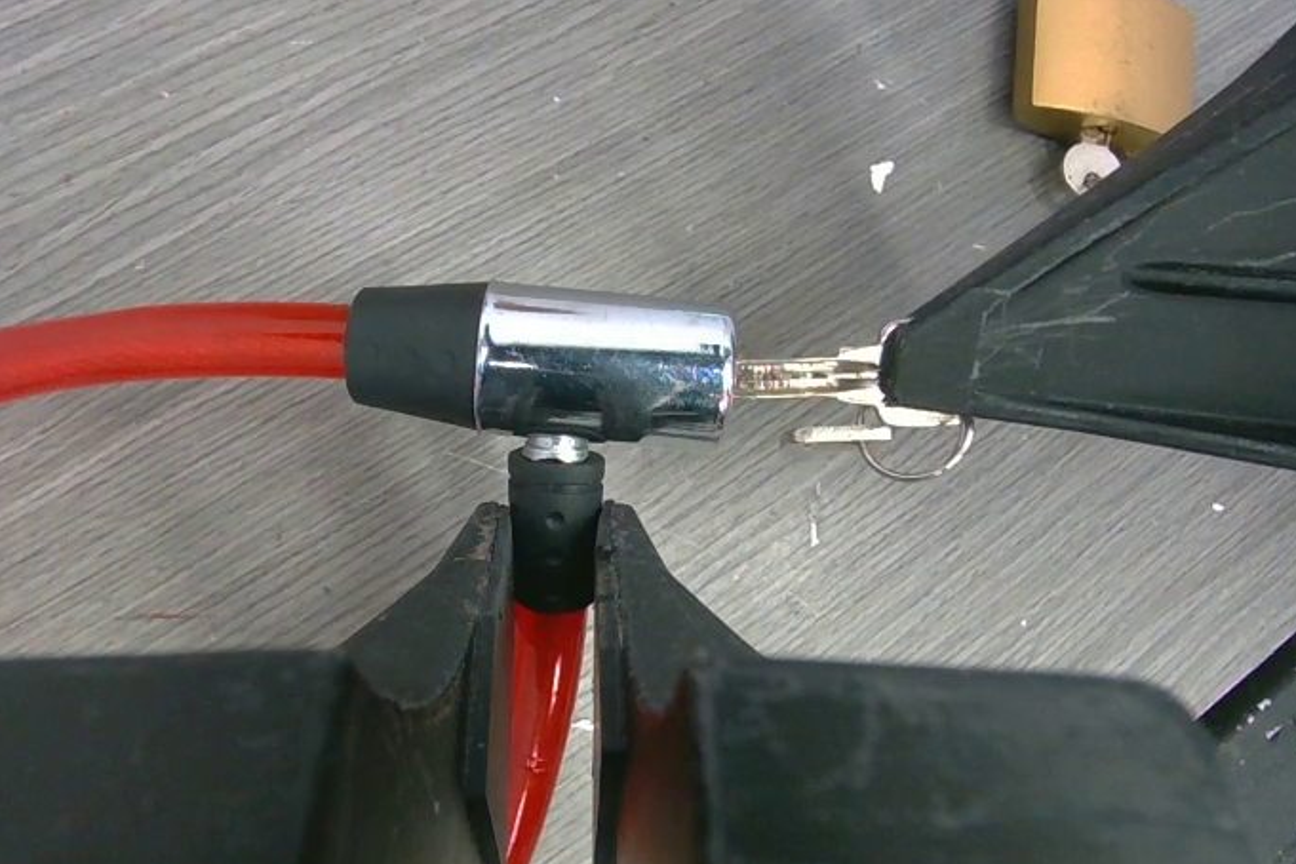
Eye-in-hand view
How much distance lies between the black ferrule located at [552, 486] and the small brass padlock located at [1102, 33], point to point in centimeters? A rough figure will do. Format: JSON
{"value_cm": 24}
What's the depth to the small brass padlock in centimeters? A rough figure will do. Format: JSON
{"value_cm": 24}
